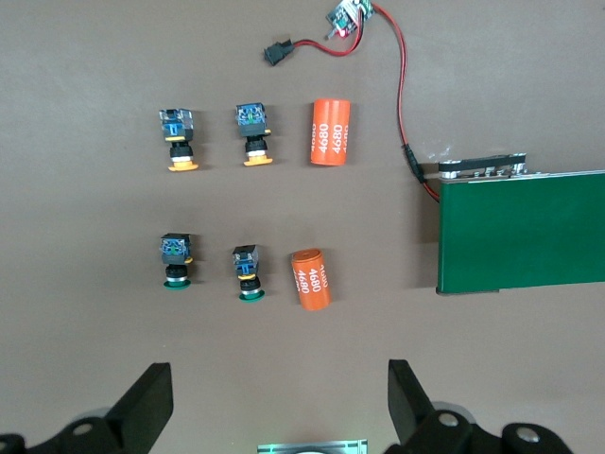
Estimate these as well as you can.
Q: Can you tell how far the spot at (438, 61) is from the camera, in mm? Tell me briefly.
A: 476 millimeters or so.
Q: distance camera the spot at (307, 370)
I need it in mm. Tell me briefly.
A: Around 603 millimeters.
Q: does the spot at (387, 165) sit further than 700 millimeters away from the lens
(yes/no)
A: No.
